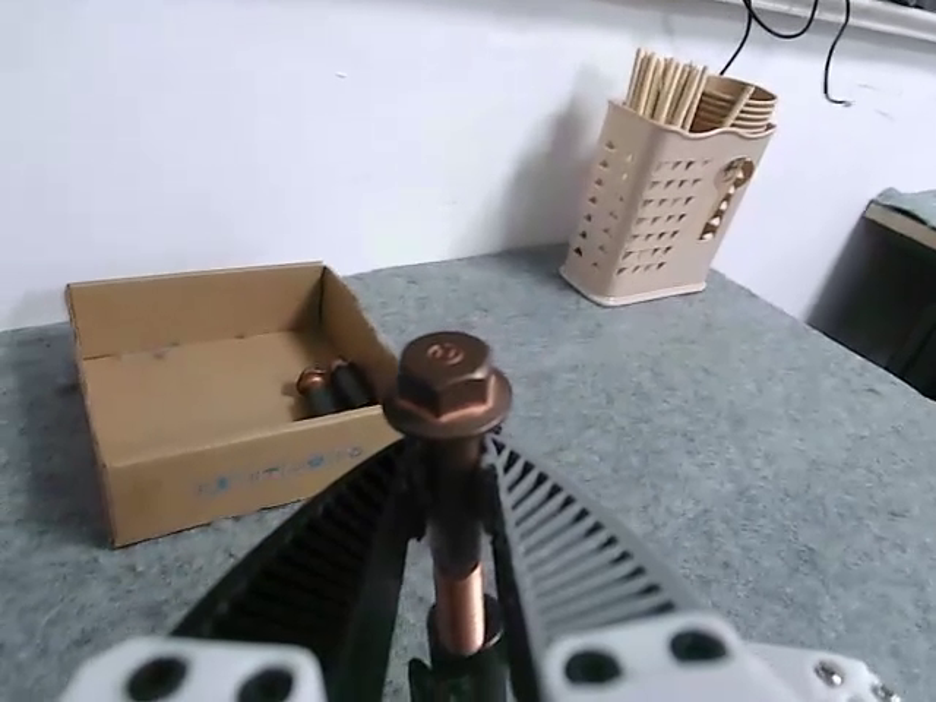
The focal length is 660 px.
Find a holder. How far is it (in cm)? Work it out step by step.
Location: (667, 204)
Edges: (638, 300), (687, 131)
Span in the image = √((687 - 638)² + (300 - 131)²) = 176 px
Actual span ≈ 15.4 cm
Depth = focal length × actual span / span in the image = 660 × 15.4 / 176 = 57.8 cm
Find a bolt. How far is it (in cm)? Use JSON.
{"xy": [449, 382], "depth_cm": 10.3}
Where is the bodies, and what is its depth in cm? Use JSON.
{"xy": [351, 386], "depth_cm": 39.2}
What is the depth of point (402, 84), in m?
0.468
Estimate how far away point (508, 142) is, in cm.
55.4
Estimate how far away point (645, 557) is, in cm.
8.8
